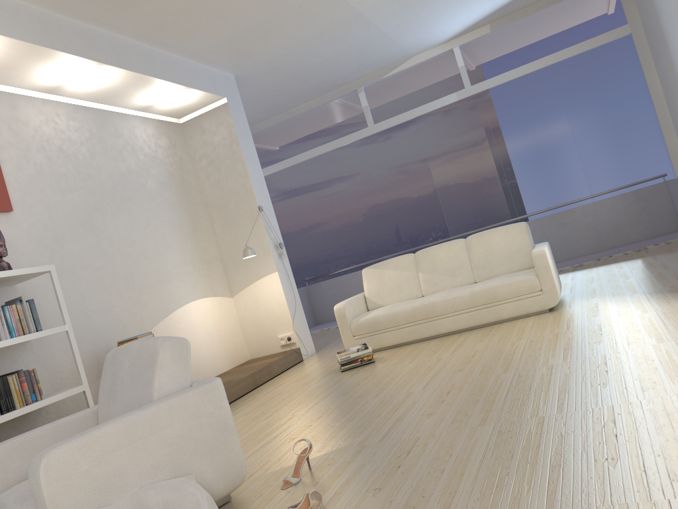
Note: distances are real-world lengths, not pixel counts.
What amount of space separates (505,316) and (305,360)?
2.48 metres

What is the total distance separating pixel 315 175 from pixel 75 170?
8.64 m

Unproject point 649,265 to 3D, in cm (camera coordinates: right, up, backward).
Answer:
(331, -12, -626)

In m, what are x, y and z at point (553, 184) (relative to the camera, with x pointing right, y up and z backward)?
(2.95, 0.96, -8.10)

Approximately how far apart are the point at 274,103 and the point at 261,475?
6.78m

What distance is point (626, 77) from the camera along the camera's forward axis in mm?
7638

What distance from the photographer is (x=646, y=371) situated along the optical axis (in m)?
2.88

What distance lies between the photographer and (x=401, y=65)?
28.6ft

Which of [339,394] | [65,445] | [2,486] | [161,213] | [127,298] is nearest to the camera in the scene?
[65,445]

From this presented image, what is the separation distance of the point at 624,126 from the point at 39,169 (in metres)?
6.92

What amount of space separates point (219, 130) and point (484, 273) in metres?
3.52

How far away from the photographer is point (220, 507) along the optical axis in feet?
9.05

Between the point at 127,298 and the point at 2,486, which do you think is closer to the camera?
the point at 2,486

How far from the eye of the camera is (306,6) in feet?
19.7

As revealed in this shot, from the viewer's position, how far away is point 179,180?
6.87 metres

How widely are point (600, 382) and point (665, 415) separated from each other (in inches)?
25.1

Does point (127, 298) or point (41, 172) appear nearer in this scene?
point (41, 172)

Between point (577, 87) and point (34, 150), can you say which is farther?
point (577, 87)

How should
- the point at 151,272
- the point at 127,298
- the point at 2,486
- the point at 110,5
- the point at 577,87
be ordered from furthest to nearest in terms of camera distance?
the point at 577,87 → the point at 151,272 → the point at 127,298 → the point at 110,5 → the point at 2,486

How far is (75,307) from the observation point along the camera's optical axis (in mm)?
5053

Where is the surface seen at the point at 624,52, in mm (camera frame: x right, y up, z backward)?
(3699, 2625, -7619)

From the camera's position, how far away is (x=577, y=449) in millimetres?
2222

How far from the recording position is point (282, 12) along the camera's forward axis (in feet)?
19.6
